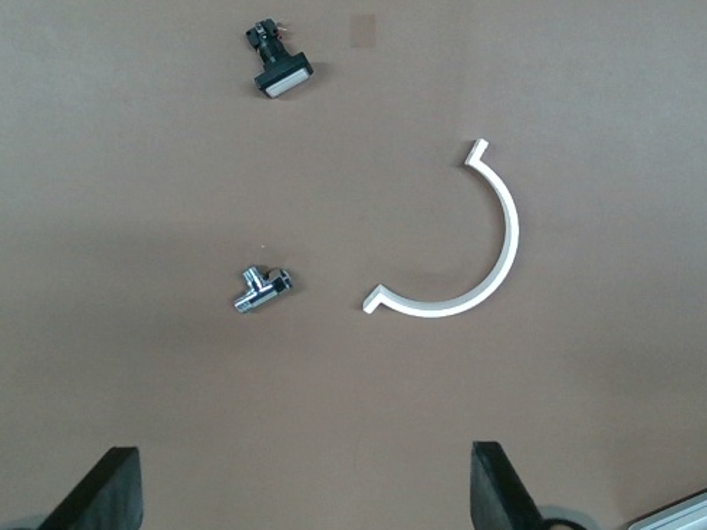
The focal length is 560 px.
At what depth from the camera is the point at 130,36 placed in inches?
20.20

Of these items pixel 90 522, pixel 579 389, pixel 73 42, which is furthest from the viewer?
pixel 579 389

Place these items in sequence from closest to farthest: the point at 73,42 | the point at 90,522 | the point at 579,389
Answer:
the point at 90,522 < the point at 73,42 < the point at 579,389

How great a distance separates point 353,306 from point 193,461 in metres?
0.24

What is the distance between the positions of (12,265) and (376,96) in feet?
1.32

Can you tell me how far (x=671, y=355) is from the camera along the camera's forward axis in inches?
21.99

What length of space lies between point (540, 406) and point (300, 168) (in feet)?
1.11

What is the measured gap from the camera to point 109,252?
21.79 inches

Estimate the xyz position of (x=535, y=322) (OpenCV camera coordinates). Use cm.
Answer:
(17.9, 5.7, 55.6)

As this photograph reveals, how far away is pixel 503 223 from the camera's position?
0.54 metres

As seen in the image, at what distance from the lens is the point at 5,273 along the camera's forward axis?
0.56m

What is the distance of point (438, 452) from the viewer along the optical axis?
58.5 centimetres

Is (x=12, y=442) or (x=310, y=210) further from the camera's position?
(x=12, y=442)

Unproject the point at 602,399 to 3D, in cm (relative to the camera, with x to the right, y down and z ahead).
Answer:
(25.0, 13.5, 56.9)

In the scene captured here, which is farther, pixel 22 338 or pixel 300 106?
pixel 22 338

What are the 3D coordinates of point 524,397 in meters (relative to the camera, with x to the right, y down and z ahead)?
(0.172, 0.134, 0.571)

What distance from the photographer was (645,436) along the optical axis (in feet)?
1.89

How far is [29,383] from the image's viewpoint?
58.2cm

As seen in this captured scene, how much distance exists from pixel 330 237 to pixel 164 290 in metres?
0.18

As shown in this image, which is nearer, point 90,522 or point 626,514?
point 90,522

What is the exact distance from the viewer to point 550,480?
58.8 centimetres

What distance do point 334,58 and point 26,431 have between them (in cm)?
50.2

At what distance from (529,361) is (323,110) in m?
0.32
